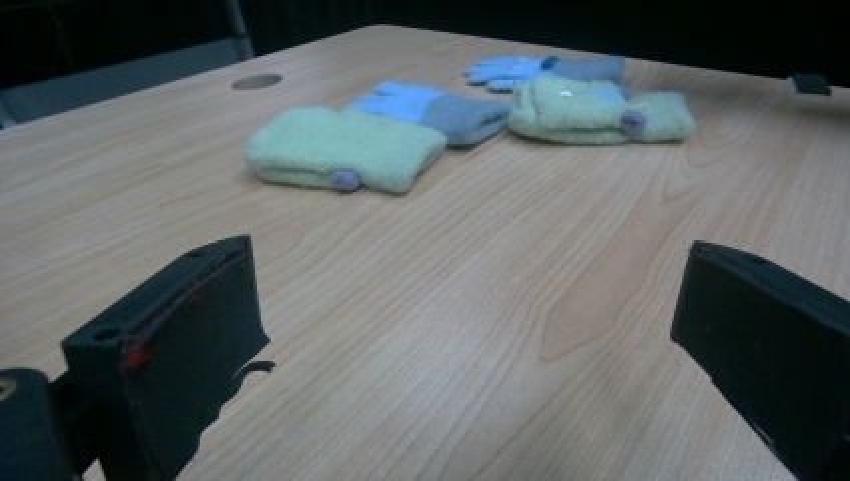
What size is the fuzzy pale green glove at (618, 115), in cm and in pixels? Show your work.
Real span ~ 11.2 cm
Opposite edges: (515, 106), (693, 122)
Span in pixels = sqrt((693 - 515)**2 + (122 - 106)**2) = 179 px
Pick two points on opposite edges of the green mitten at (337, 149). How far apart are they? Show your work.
Real span ~ 11.3 cm
Opposite edges: (248, 139), (434, 161)
Span in pixels = sqrt((434 - 248)**2 + (161 - 139)**2) = 187 px
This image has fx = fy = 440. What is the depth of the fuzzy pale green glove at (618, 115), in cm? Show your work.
Depth = focal length * real span / span in pixels = 440 * 11.2 / 179 = 27.5 cm
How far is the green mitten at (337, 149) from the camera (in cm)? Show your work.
Depth = focal length * real span / span in pixels = 440 * 11.3 / 187 = 26.6 cm
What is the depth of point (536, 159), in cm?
27.0
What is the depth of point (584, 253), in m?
0.198
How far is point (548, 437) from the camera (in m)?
0.130
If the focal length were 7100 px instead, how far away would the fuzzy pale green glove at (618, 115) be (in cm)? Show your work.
Depth = focal length * real span / span in pixels = 7100 * 11.2 / 179 = 444.2 cm
